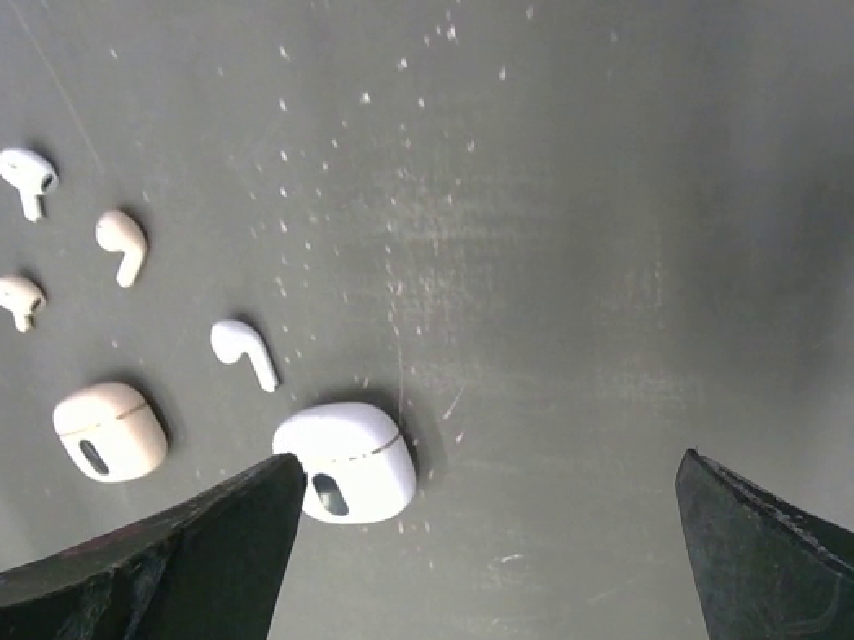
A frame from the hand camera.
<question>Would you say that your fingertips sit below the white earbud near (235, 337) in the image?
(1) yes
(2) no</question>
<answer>(1)</answer>
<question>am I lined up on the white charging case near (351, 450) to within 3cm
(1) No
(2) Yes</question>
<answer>(1)</answer>
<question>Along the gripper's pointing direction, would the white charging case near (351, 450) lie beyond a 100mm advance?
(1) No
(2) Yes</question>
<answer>(1)</answer>
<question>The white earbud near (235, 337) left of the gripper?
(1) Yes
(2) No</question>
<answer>(1)</answer>
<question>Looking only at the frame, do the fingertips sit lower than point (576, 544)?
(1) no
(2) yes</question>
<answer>(1)</answer>
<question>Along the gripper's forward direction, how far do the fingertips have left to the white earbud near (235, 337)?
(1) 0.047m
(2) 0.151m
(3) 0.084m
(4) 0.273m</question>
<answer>(3)</answer>
